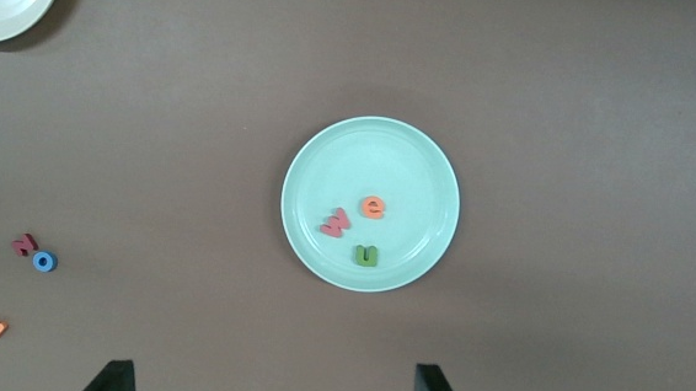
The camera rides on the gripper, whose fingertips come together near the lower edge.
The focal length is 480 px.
fingers to the blue plate @ (363, 156) forward along the tool axis (centimetres):
39
claw alignment to the blue plate @ (363, 156) (centimetres):
7 to the right and 7 up
